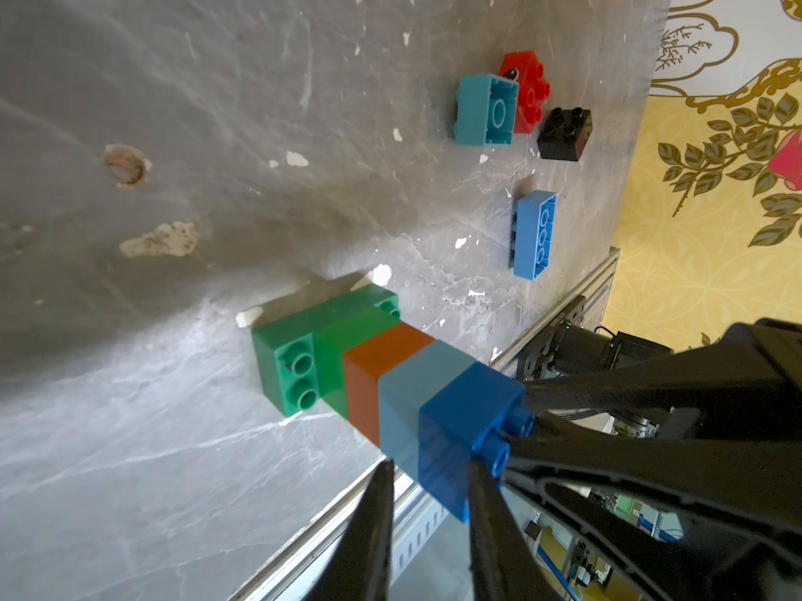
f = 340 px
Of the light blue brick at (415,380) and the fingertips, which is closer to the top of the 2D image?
The light blue brick at (415,380) is closer to the top edge than the fingertips.
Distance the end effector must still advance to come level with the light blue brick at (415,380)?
1.0 inches in the pointing direction.
